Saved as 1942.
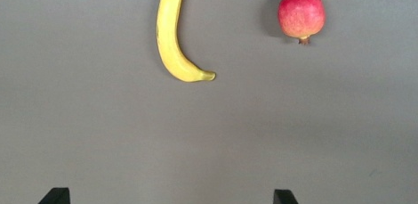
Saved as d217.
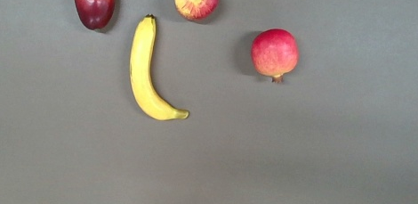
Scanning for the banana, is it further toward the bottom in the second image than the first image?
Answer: yes
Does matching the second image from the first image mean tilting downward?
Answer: no
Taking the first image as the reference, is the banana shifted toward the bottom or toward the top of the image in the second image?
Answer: toward the bottom
